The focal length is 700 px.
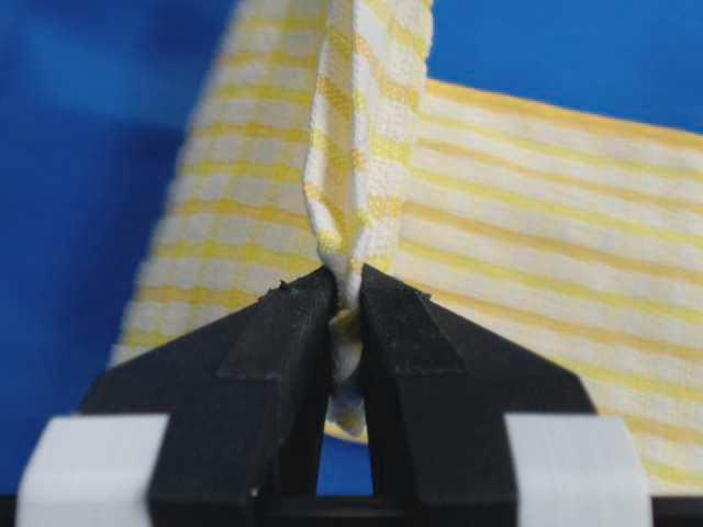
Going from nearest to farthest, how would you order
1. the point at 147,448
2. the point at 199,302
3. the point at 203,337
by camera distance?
the point at 147,448 → the point at 203,337 → the point at 199,302

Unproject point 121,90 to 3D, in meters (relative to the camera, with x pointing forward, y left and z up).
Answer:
(0.247, 0.077, 0.060)

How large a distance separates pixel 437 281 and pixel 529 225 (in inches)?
1.50

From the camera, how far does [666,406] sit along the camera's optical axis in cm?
21.7

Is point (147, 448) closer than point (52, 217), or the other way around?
point (147, 448)

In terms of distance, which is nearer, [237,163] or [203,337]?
[203,337]

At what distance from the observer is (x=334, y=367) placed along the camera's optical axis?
0.131 metres

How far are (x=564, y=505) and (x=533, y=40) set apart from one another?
0.233 metres

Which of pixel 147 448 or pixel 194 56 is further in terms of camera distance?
pixel 194 56

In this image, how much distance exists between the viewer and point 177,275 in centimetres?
22.4

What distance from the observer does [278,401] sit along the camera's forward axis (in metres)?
0.085

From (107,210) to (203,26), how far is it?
0.079 m

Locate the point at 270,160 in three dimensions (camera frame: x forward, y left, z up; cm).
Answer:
(23.7, 2.3, 3.3)

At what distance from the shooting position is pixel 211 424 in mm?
76

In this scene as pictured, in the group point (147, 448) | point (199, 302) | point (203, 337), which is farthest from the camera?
point (199, 302)

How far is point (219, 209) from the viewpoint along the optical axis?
0.232m

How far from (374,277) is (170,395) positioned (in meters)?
0.058

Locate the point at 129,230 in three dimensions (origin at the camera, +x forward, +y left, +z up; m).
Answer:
(0.231, 0.069, 0.010)

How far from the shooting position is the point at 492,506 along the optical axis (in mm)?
68

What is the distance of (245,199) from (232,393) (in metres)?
0.154

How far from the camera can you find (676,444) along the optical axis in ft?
0.702

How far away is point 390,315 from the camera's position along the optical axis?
11.2cm

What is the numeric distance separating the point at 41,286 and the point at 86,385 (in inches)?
1.42
